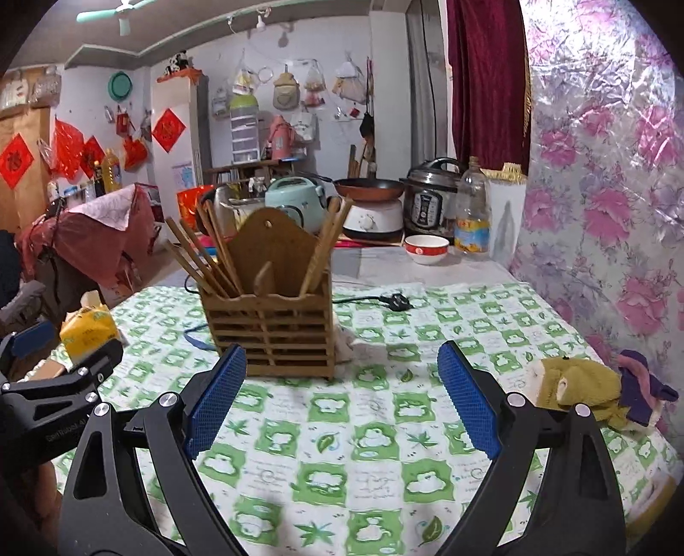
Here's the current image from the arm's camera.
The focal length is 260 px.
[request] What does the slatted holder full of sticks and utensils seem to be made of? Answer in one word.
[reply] Wood
[request] Less than 20 centimetres from the camera: is that where the black plug at x=396, y=302 is? (yes/no)
[reply] No.
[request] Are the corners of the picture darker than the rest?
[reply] Yes, the corners are dark and rounded off.
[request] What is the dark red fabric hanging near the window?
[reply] A curtain
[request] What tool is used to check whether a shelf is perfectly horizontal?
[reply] A spirit level
